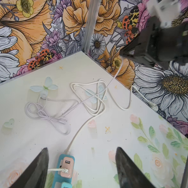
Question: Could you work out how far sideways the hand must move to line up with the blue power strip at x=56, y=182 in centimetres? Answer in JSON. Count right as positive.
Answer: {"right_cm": -7.1}

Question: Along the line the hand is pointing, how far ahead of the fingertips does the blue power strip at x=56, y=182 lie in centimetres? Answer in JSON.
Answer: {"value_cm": 9.4}

